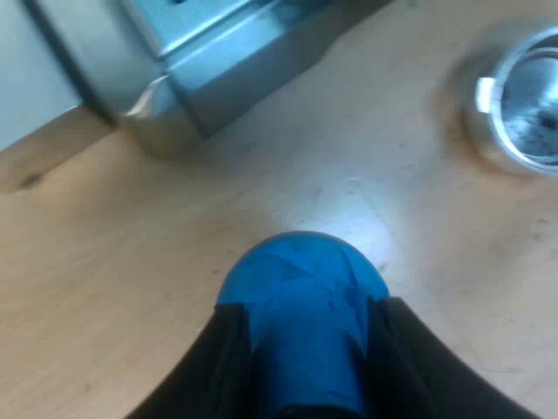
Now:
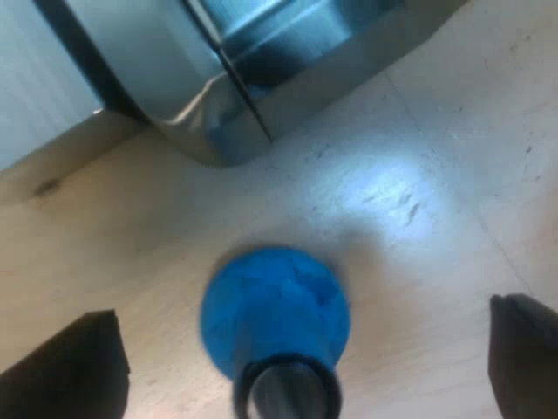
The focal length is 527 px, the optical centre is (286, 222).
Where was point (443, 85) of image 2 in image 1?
[340, 101]
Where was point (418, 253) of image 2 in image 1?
[328, 230]
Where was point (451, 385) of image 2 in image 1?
hidden
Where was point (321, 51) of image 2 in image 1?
[235, 60]
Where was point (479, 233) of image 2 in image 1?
[375, 213]
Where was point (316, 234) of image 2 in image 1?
[248, 215]
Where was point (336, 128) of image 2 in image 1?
[260, 133]
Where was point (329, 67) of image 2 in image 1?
[242, 76]
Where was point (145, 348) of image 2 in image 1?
[109, 312]
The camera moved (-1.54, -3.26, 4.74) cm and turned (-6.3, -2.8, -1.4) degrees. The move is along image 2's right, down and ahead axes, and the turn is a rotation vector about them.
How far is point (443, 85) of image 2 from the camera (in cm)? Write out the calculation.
Same point in image 1: (340, 101)
Lens distortion: small
Without the rotation = (340, 101) rotated by (6.3, 2.8, 1.4) degrees = (372, 39)
Disparity in x = 372 − 443 = -71 px
Pixels from centre = 372 − 286 = 86 px
Depth = (focal length × move right − pixels from centre × move ahead) ÷ disparity = (527 × (-1.54) − 86 × 4.74) ÷ (-71) = (-811.58 − 407.64) ÷ (-71) = -1219.22 ÷ (-71) = 17.2 cm
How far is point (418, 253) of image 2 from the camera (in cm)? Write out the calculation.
Same point in image 1: (328, 230)
Lens distortion: small
Without the rotation = (328, 230) rotated by (6.3, 2.8, 1.4) degrees = (355, 173)
Disparity in y = 173 − 253 = -80 px
Pixels from centre = 173 − 222 = -49 px
Depth = (focal length × move down − pixels from centre × move ahead) ÷ disparity = (527 × (-3.26) − (-49) × 4.74) ÷ (-80) = (-1718.02 − (-232.26)) ÷ (-80) = -1485.76 ÷ (-80) = 18.6 cm
